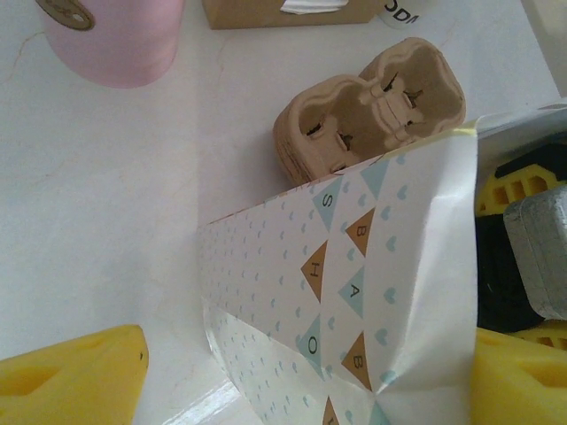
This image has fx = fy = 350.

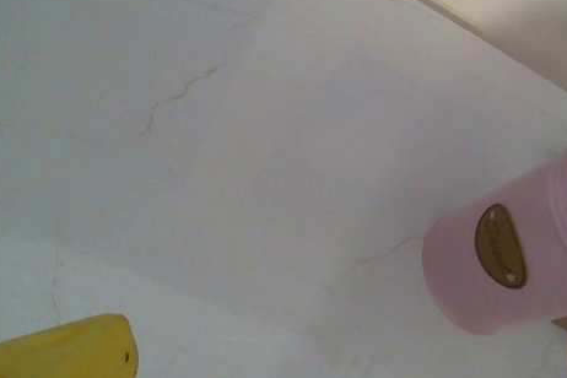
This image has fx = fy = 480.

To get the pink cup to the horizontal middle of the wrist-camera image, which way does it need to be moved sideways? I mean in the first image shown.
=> right
